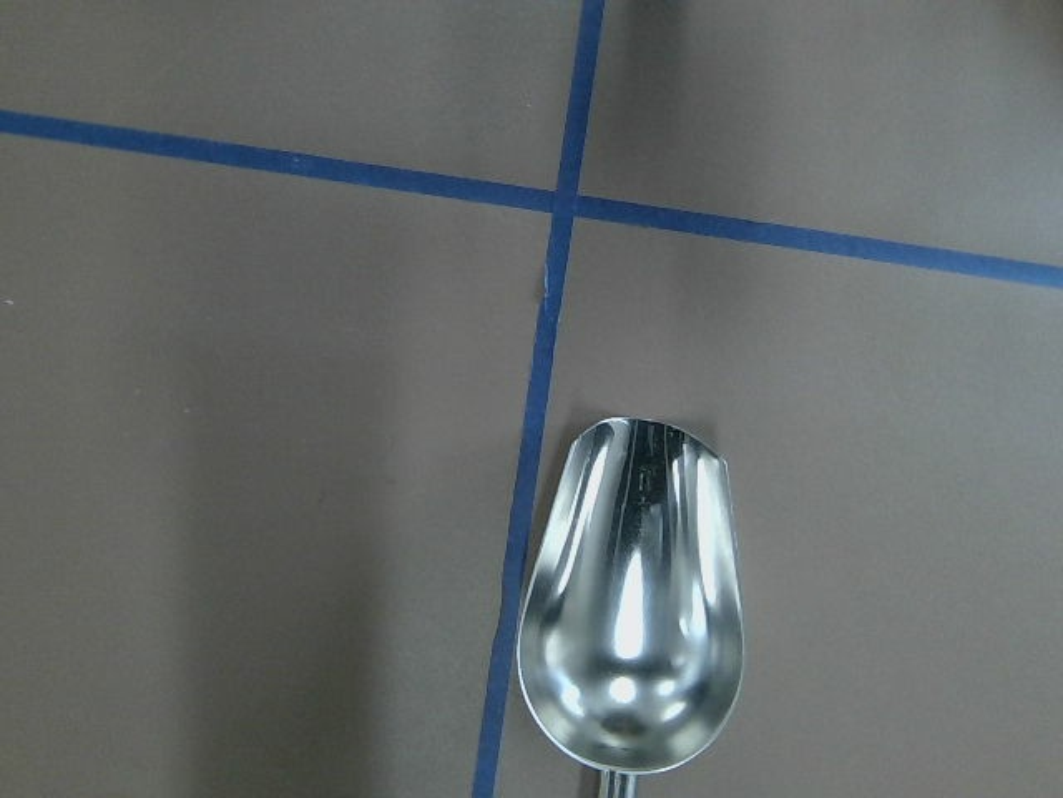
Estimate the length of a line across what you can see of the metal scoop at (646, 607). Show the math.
True size: about 9.9 cm
Edge pixels: (522, 607), (741, 607)
Size in pixels = 741 - 522 = 219 px
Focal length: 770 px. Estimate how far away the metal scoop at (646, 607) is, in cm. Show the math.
Depth = focal length * true size / size in pixels = 770 * 9.9 / 219 = 34.8 cm
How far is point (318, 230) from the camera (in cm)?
35.0
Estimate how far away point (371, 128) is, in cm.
35.0
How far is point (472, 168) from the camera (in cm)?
35.3
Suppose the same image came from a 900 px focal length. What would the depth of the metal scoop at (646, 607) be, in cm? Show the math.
Depth = focal length * true size / size in pixels = 900 * 9.9 / 219 = 40.7 cm
